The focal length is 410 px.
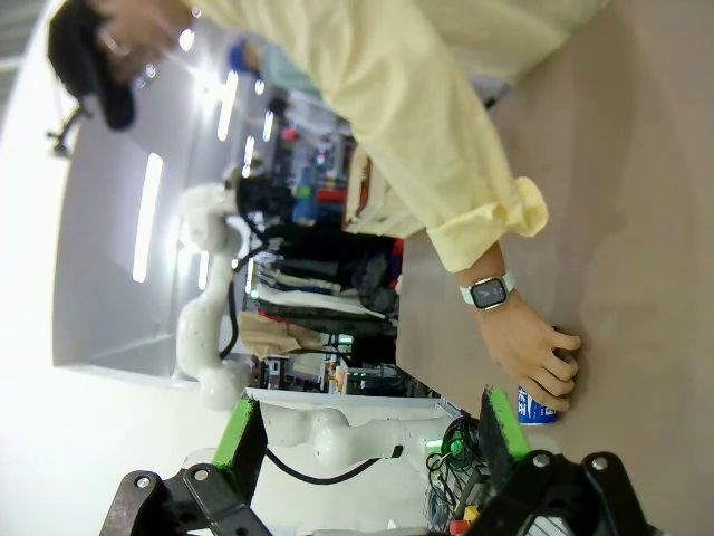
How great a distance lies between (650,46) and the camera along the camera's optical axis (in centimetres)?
31.0

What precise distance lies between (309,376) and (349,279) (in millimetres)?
1022

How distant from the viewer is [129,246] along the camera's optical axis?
2590mm

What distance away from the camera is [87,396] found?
159.0cm

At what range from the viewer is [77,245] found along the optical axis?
79.26 inches

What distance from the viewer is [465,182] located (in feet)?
1.302

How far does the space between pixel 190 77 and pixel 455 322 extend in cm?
357.1

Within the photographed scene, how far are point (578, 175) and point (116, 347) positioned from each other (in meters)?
2.824

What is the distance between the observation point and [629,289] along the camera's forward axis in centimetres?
36.1

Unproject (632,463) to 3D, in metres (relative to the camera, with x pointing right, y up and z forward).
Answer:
(0.269, -0.187, 0.313)

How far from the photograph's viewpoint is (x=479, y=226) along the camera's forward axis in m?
0.400

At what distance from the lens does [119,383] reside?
63.54 inches

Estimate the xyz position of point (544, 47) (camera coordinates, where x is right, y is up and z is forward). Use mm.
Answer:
(279, 351, 511)

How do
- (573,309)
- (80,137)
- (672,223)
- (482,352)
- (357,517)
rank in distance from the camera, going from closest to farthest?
(672,223)
(573,309)
(482,352)
(357,517)
(80,137)

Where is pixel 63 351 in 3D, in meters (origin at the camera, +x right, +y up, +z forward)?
(-1.710, -0.423, 1.850)

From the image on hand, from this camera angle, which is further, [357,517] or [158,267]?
[158,267]

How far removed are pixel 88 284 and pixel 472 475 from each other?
93.85 inches

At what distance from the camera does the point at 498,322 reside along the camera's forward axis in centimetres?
45.1

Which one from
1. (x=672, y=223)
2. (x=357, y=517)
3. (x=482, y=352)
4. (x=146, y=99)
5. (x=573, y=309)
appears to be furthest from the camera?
(x=146, y=99)

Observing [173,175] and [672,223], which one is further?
[173,175]

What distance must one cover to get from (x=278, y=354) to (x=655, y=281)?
166.6cm

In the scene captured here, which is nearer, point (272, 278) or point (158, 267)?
point (272, 278)

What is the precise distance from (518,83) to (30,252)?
2.360 meters
